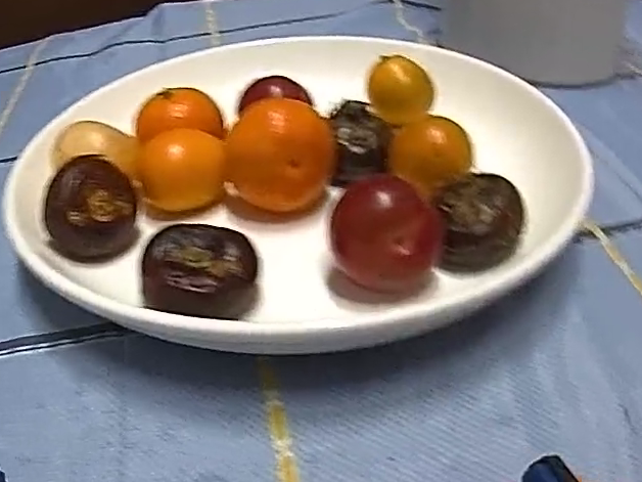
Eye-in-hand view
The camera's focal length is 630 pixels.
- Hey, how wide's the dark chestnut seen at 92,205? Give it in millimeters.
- approximately 38 millimeters
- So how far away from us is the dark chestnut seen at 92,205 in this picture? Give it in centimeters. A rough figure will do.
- approximately 24 centimeters
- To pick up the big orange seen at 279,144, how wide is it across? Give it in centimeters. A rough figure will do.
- approximately 5 centimeters
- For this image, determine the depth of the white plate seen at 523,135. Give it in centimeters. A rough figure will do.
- approximately 28 centimeters
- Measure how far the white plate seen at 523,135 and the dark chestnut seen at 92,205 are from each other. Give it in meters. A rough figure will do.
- approximately 0.20 meters
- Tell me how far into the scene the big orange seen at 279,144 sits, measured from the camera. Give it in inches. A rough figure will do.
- approximately 10 inches
